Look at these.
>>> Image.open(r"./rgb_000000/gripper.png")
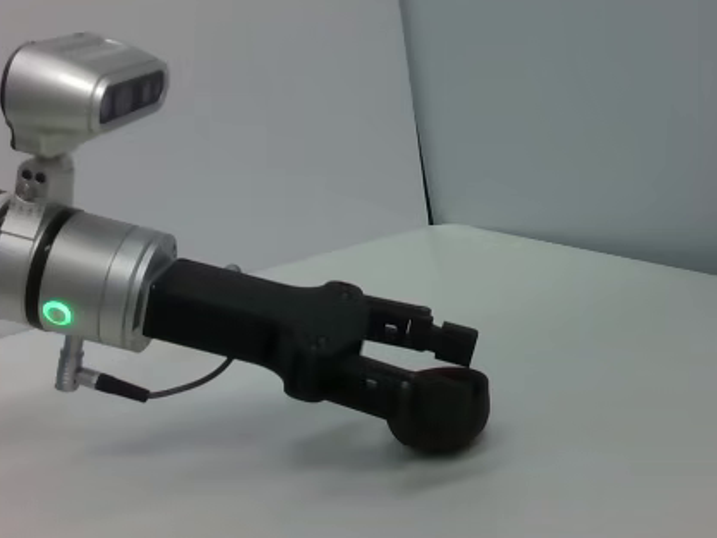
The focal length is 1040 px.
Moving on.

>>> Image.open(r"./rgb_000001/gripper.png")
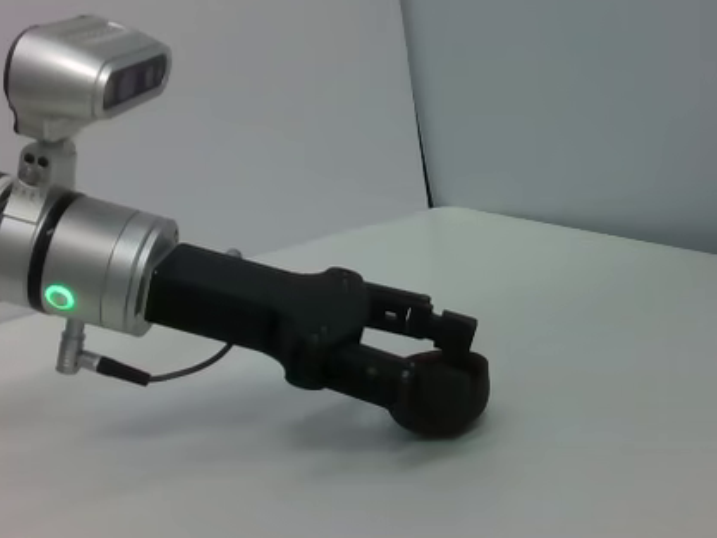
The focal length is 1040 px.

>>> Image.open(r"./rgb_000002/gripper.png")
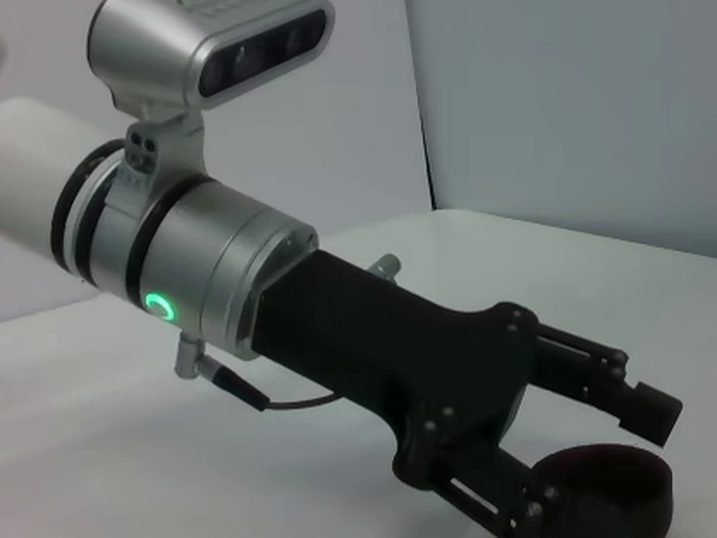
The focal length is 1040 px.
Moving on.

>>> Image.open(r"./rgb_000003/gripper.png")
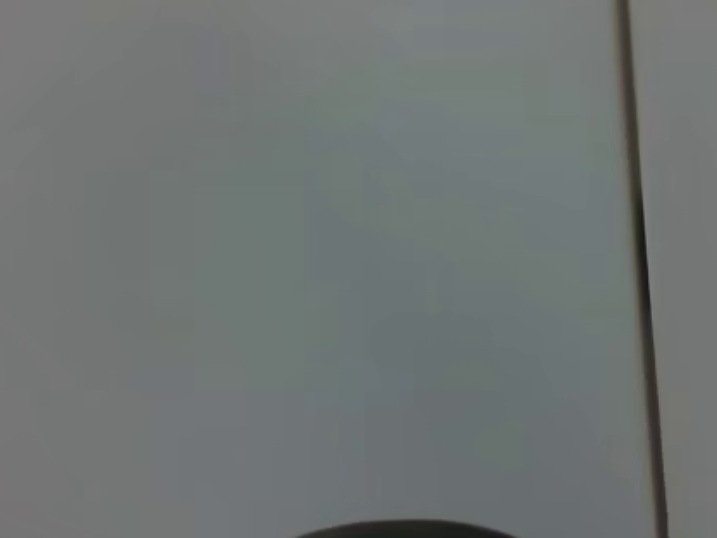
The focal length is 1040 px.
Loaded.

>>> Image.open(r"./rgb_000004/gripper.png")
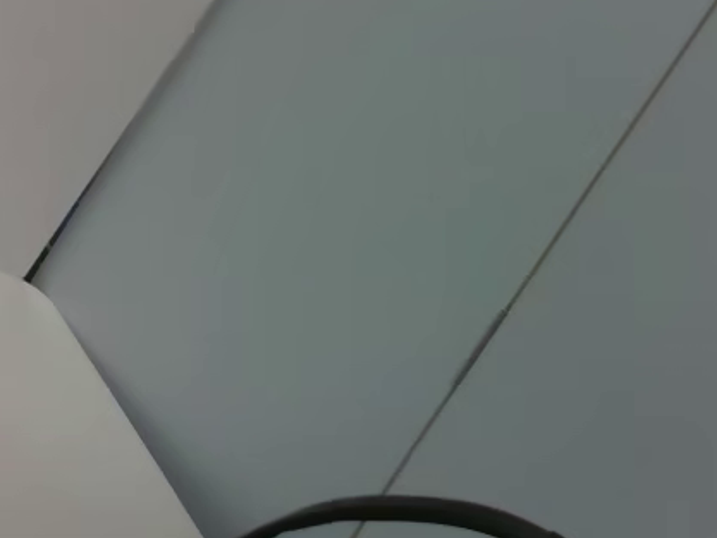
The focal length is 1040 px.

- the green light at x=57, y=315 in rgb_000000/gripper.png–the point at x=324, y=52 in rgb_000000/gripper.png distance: 49.0cm
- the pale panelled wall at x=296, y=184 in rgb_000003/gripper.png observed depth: 45.0cm
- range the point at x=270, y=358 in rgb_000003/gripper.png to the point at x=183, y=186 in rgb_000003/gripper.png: 8.8cm
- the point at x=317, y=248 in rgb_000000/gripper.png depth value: 92.1cm
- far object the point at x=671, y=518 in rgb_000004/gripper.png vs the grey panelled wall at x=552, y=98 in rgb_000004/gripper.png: The grey panelled wall at x=552, y=98 in rgb_000004/gripper.png
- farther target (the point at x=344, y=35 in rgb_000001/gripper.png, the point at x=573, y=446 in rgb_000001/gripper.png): The point at x=344, y=35 in rgb_000001/gripper.png
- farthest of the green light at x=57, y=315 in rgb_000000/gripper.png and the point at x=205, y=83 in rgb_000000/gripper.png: The point at x=205, y=83 in rgb_000000/gripper.png
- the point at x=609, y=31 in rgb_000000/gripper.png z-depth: 73.1cm
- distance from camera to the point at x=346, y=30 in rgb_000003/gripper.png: 42.8cm
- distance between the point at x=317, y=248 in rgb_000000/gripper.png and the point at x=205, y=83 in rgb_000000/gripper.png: 17.3cm
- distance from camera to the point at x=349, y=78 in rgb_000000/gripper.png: 90.8cm
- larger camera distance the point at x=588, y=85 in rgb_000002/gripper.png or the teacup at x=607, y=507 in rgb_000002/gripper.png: The point at x=588, y=85 in rgb_000002/gripper.png
